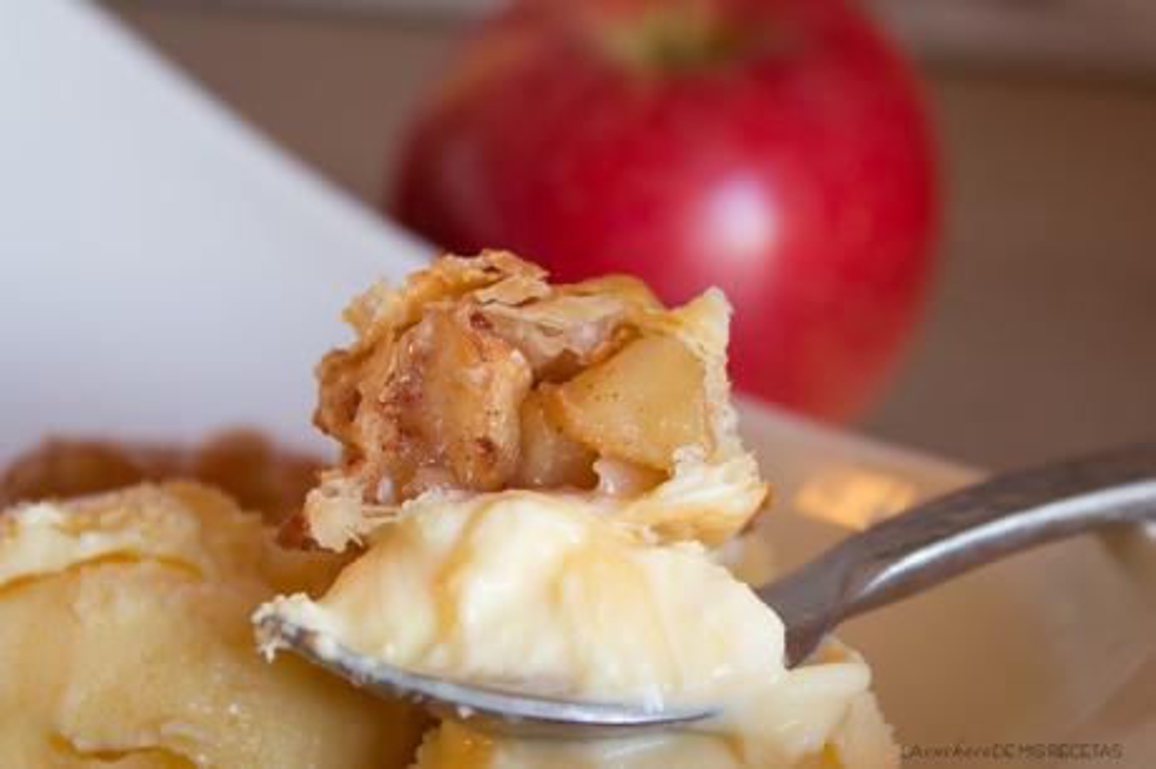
Grasp planning: width of the diced apple chunk at (637, 403)? 1.3 centimetres, roughly.
The golden pastry crust at (523, 398) is how far from the camera? 25.5 centimetres from the camera.
